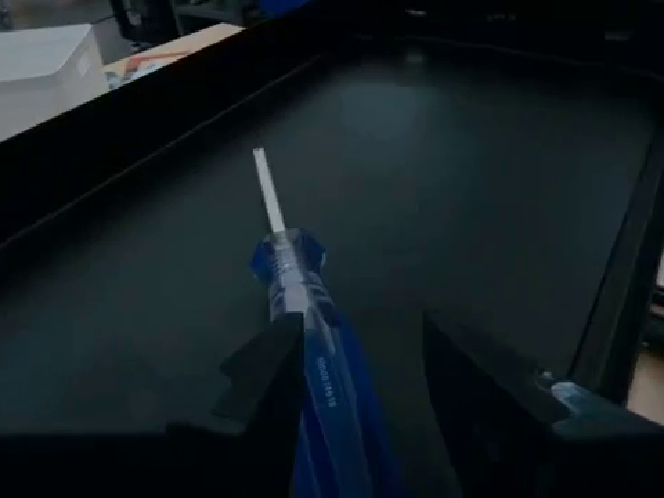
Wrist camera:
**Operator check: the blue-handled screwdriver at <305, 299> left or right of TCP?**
left

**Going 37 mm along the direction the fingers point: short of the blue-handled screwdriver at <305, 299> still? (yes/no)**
no

